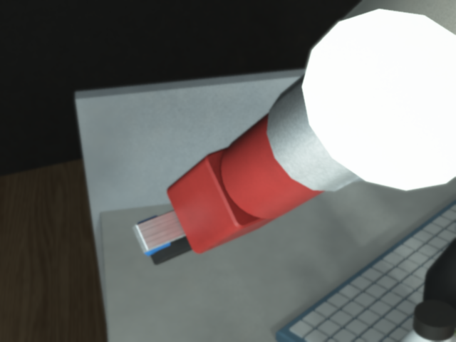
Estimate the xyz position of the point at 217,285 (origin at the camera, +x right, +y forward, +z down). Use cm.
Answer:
(-1.1, 88.6, 12.3)

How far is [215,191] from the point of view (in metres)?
0.38

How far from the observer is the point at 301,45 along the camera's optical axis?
3.06 m

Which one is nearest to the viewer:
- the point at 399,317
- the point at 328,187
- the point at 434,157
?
the point at 434,157

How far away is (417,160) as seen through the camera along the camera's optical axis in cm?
26.4

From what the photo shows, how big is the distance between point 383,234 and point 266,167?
0.64m

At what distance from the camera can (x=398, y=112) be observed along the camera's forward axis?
10.21 inches

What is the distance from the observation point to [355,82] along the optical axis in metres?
0.26

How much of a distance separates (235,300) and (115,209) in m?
0.23

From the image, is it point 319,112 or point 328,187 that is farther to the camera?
point 328,187

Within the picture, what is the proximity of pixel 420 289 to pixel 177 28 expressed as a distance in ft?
6.95

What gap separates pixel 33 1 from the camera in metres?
2.60

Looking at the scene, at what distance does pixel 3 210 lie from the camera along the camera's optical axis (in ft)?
8.73

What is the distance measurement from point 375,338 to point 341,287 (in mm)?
84

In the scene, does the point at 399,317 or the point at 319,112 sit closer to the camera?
the point at 319,112

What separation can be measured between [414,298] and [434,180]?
0.59 metres

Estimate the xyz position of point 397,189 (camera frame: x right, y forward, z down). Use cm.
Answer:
(21.4, 103.9, 2.4)

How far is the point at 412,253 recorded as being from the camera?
0.90 m

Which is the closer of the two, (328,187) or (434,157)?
(434,157)

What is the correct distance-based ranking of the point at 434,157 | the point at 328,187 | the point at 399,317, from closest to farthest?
1. the point at 434,157
2. the point at 328,187
3. the point at 399,317

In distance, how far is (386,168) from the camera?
0.889 ft

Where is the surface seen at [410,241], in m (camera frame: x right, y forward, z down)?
(0.203, 0.914, 0.079)

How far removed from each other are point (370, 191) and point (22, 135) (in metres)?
1.98
